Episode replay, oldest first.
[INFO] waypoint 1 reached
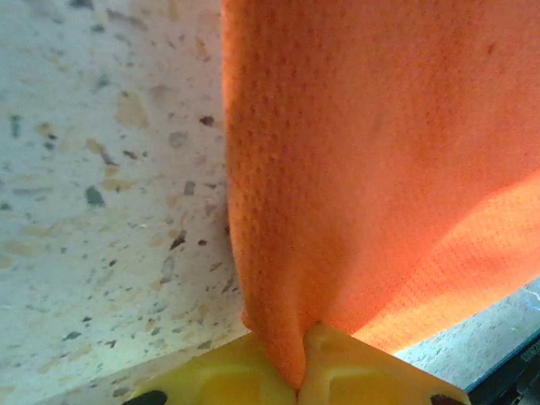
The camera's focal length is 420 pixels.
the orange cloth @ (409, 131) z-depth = 8cm
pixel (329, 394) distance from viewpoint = 6cm
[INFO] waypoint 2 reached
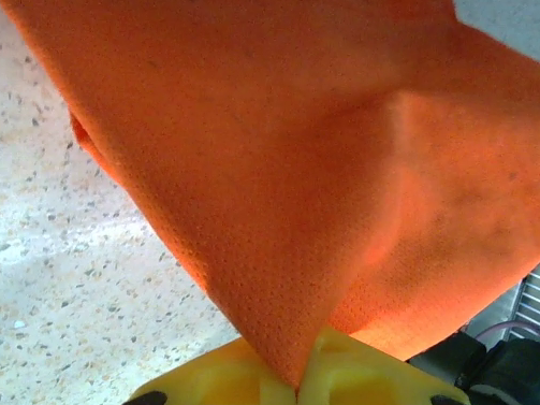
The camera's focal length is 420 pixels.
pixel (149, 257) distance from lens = 22cm
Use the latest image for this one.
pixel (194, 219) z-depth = 10cm
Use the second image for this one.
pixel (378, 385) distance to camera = 7cm
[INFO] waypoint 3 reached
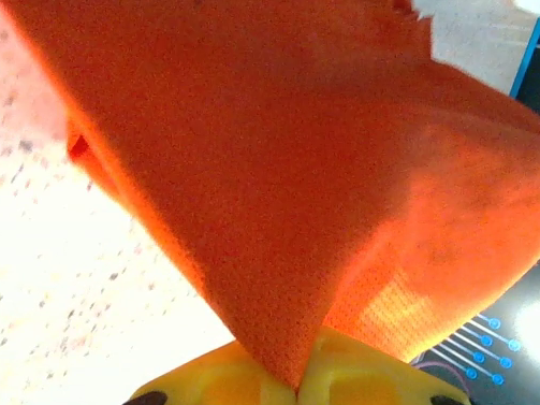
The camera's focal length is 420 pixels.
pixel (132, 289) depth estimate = 21cm
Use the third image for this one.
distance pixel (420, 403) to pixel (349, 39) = 20cm
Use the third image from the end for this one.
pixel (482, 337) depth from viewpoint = 22cm
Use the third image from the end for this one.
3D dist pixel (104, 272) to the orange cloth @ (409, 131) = 6cm
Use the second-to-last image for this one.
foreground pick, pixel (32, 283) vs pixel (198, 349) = Pixel (32, 283)
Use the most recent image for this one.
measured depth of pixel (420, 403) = 6cm
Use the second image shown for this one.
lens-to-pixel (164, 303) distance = 23cm
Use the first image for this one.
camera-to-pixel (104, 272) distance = 6cm
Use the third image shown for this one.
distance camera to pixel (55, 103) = 15cm
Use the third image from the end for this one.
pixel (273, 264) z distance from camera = 7cm
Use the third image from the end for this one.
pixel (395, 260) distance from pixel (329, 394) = 5cm
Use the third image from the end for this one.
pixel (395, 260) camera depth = 10cm
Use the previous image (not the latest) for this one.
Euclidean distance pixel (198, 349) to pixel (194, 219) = 19cm
